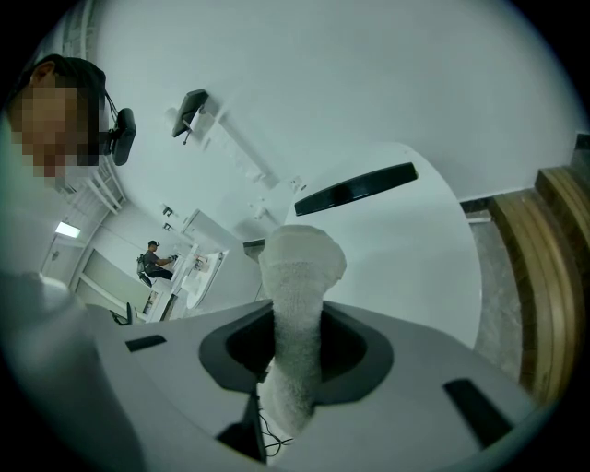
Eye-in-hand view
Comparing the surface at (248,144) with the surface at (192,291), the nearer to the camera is the surface at (248,144).
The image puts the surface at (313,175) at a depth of 62.1 centimetres.
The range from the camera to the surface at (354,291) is 20.0 centimetres.
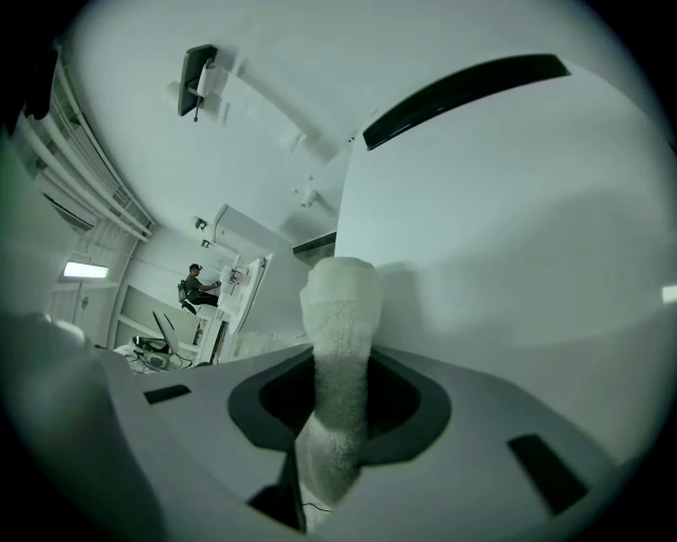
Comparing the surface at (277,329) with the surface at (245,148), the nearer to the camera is the surface at (245,148).
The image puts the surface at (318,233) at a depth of 114.0 centimetres.
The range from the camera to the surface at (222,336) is 338.7 centimetres.
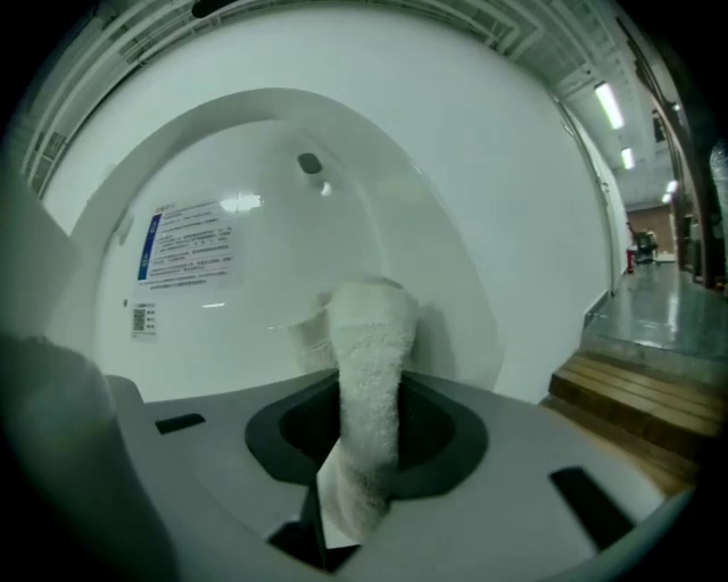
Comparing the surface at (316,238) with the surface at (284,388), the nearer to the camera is the surface at (284,388).
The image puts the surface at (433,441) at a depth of 5.7 centimetres.
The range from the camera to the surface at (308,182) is 14.7 centimetres.
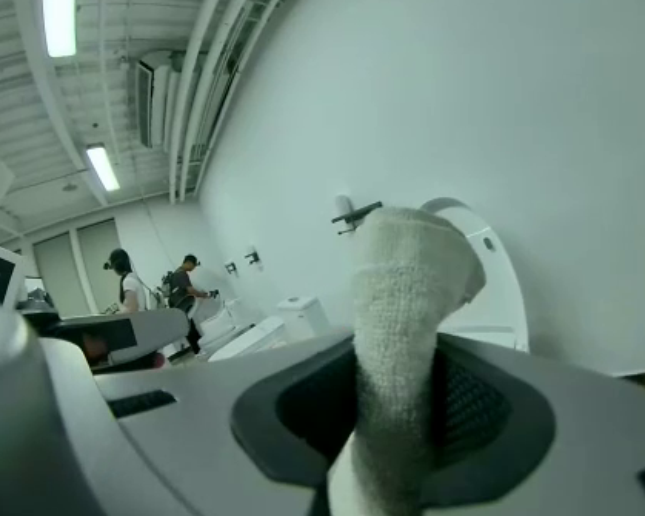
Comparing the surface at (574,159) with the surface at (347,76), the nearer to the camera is the surface at (574,159).
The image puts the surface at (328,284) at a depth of 166.4 centimetres.
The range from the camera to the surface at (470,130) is 59.2 centimetres.
